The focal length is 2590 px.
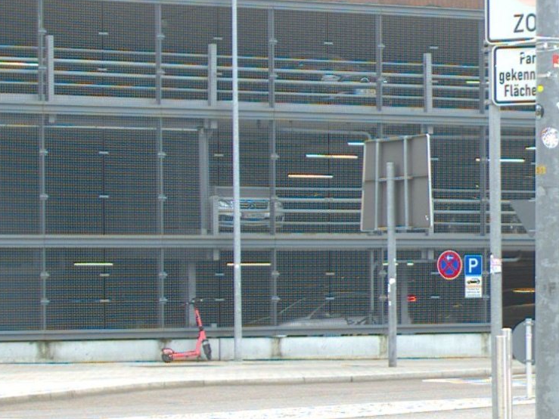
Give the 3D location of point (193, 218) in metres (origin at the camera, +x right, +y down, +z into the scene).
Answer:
(-1.77, 0.19, 53.41)

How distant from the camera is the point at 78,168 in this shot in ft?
165

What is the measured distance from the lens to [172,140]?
5456 centimetres

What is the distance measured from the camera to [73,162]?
165ft

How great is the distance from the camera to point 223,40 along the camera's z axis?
212ft

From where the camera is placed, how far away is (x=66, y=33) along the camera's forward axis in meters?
62.5

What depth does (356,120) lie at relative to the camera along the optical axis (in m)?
54.2

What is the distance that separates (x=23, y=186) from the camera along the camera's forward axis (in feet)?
164

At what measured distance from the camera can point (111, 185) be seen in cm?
5732

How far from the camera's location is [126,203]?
185ft
